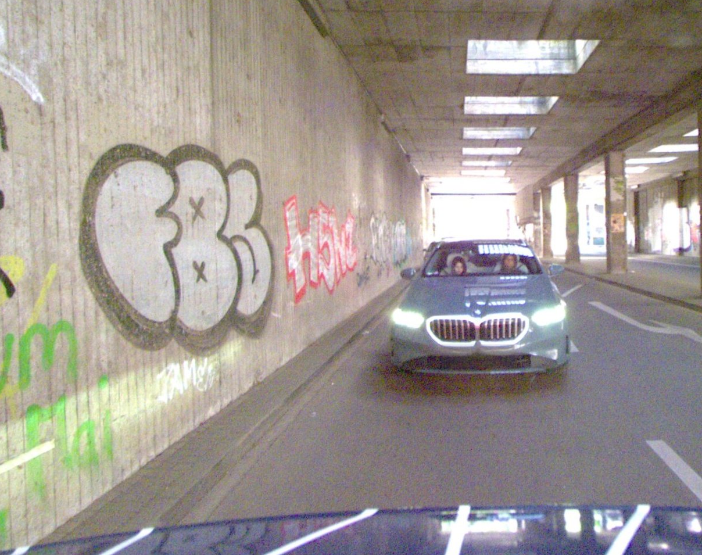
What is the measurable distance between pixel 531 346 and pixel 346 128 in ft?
21.8

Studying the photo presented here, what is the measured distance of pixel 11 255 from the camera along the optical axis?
9.65 ft

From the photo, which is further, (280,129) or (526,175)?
(526,175)

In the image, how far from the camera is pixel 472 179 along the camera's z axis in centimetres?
3246

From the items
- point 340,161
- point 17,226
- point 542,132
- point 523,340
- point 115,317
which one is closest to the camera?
point 17,226

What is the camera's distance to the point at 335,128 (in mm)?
9343

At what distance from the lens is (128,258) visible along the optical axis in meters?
3.79

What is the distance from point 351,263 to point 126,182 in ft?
23.0

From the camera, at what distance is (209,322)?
489 centimetres

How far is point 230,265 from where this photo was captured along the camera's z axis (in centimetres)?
528

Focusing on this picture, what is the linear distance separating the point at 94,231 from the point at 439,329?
2923 mm

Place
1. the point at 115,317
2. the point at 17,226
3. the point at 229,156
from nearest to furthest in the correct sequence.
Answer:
the point at 17,226 → the point at 115,317 → the point at 229,156

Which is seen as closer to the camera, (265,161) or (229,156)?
(229,156)

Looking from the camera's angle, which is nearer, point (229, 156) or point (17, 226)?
point (17, 226)

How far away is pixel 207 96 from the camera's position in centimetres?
482

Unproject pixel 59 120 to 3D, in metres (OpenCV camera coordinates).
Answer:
(-1.51, -0.86, 3.22)

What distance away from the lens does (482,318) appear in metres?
5.11

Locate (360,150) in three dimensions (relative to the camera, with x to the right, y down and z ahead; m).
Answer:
(0.28, -2.77, 11.59)

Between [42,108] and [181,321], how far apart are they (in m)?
1.82

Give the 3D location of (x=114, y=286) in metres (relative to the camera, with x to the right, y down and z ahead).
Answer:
(-1.39, 0.04, 3.66)

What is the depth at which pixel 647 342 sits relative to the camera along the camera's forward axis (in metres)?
7.20

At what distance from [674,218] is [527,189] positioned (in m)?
10.3

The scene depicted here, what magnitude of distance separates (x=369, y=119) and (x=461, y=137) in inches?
210
